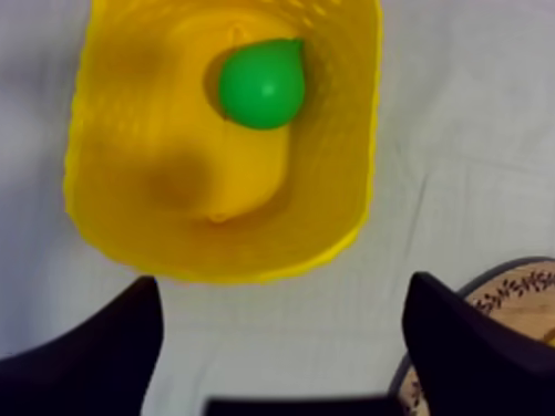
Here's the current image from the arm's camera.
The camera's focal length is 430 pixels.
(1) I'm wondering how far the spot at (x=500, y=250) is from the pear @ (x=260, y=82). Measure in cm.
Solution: About 29.2 centimeters.
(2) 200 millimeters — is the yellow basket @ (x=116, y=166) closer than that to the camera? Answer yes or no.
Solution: No.
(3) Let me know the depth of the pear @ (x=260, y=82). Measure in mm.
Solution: About 291 millimeters.
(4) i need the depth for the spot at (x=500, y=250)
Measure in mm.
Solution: About 395 millimeters.
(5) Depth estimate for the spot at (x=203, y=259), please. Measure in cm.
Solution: About 26.5 centimeters.
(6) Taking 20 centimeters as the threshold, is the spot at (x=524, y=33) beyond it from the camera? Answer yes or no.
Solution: Yes.
